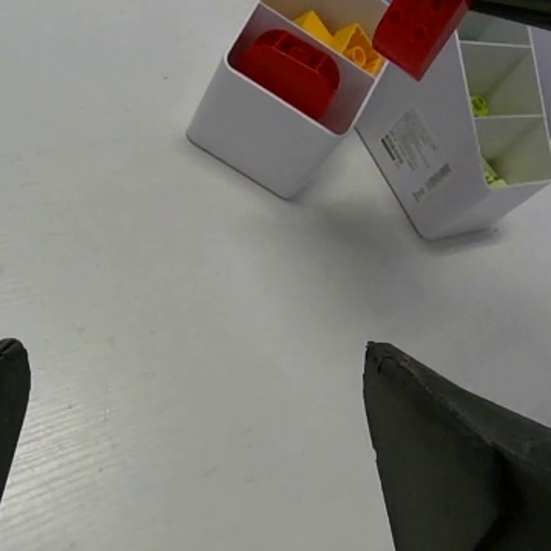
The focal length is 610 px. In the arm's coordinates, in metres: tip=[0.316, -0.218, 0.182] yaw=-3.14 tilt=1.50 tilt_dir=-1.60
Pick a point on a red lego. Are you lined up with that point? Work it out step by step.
Red lego: at (420, 19)
Where the gripper would land, going straight down: (54, 514)
Error right in the picture ≈ 0.114 m
Error up in the picture ≈ 0.215 m
Picture right, in the arm's axes = (cos(yaw), sin(yaw)) = (cos(-3.14), sin(-3.14)) = (-1.000, -0.002)
Picture up, in the arm's axes = (-sin(yaw), cos(yaw)) = (0.002, -1.000)
Move = error right × picture right + error up × picture up = 0.114 × (-1.000, -0.002) + 0.215 × (0.002, -1.000) = (-0.114, -0.215) m
Target = tip + move = (0.316, -0.218) + (-0.114, -0.215) = (0.202, -0.433) m
Length of the move = √((-0.114)² + (-0.215)²) = 0.243 m
Lined up (within 0.02 m)? 0.243 ≥ 0.02, so no
